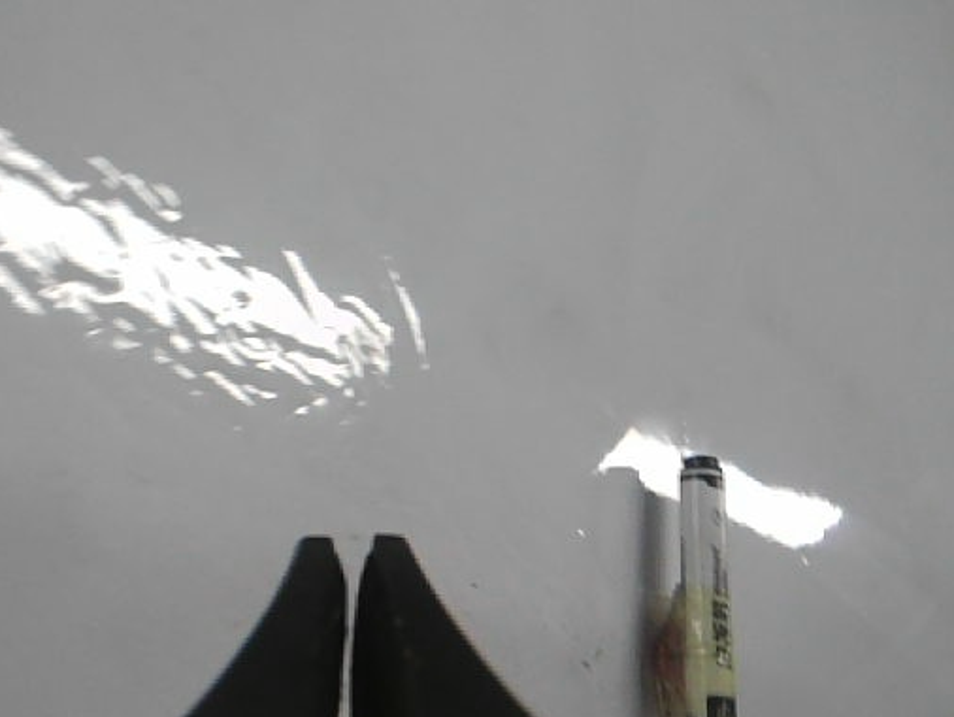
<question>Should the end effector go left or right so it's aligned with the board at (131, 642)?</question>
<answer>left</answer>
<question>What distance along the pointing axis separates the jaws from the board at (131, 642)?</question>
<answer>8.9 centimetres</answer>
